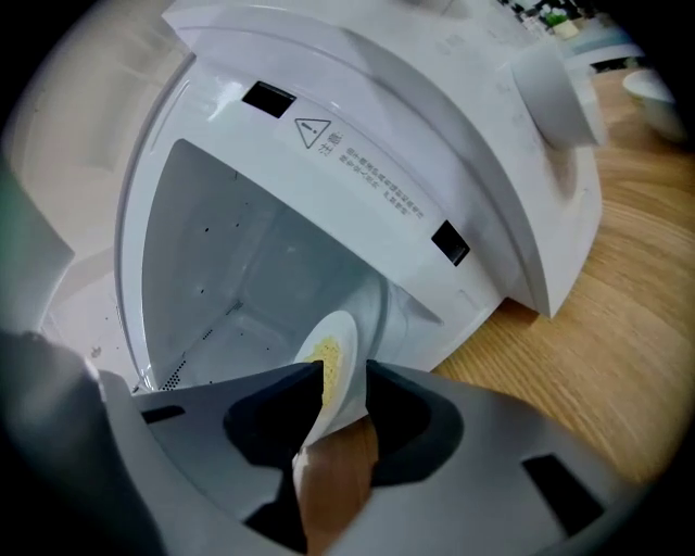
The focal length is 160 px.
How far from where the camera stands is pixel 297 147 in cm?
4.8

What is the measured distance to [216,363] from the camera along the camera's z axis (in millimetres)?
222

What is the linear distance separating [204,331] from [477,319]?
36.7 cm

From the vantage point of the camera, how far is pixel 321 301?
13.87 inches

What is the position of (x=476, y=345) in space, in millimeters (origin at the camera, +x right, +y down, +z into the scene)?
(102, 51, 104)

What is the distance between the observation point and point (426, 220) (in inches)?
2.42

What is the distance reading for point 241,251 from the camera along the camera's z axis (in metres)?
0.253

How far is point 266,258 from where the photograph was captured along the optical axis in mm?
309

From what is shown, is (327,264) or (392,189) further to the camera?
(327,264)

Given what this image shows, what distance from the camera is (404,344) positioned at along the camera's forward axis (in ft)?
0.361

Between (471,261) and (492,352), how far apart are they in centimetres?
7.8

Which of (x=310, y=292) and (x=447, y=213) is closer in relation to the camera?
(x=447, y=213)

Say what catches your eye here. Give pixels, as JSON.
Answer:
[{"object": "plate", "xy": [331, 374]}]

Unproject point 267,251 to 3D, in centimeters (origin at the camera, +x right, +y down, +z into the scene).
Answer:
(-15.4, -5.9, 30.2)

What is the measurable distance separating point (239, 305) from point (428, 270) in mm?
390

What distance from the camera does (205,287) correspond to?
203 millimetres

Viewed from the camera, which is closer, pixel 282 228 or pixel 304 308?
pixel 282 228

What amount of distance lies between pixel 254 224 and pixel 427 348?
0.279 metres
